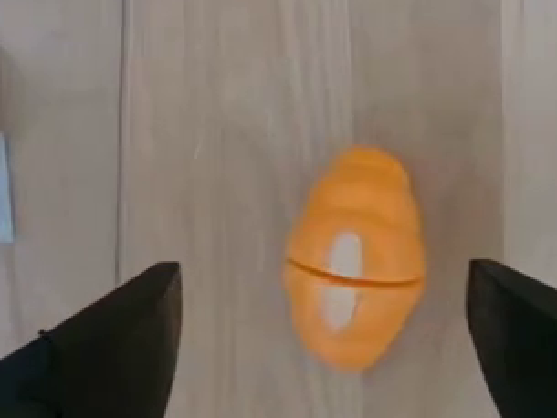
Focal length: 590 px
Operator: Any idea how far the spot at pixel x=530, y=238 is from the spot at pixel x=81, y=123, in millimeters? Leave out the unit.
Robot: 162
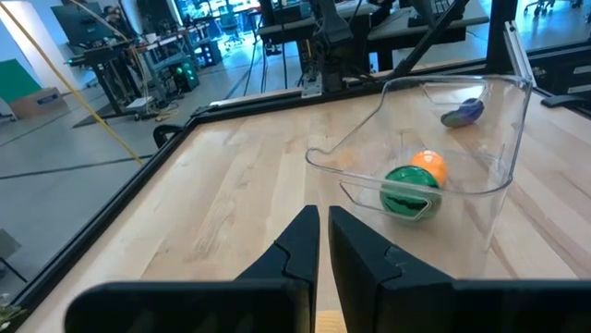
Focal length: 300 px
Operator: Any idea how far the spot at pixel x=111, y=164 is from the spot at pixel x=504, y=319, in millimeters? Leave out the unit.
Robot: 3259
